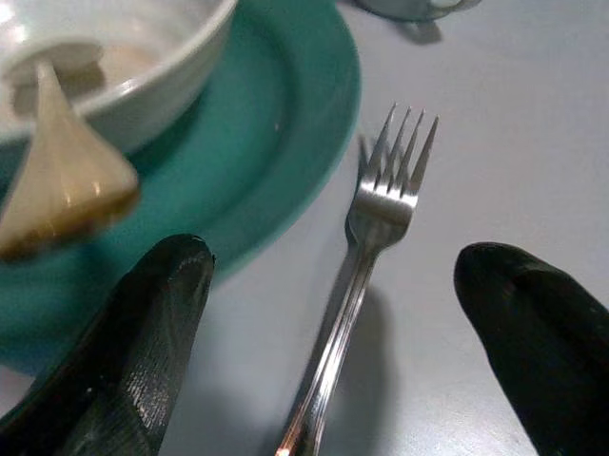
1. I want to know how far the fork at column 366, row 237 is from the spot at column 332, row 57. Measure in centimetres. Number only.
7.4
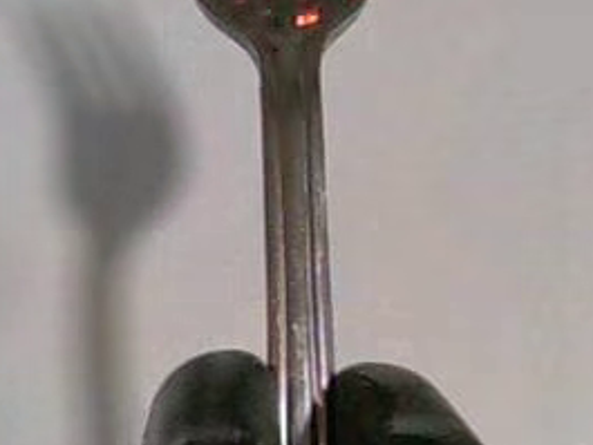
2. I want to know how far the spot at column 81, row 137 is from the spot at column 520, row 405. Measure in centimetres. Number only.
8.8
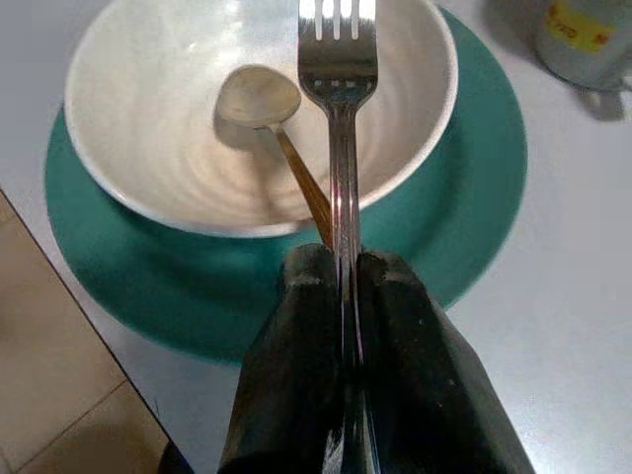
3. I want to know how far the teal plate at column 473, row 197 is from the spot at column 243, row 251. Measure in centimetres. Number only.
10.6
